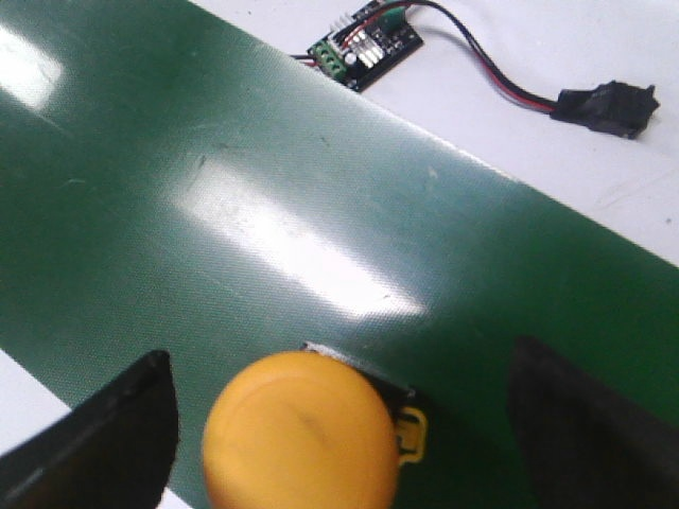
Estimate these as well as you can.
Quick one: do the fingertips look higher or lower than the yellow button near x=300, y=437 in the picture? higher
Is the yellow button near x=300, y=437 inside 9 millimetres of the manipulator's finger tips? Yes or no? no
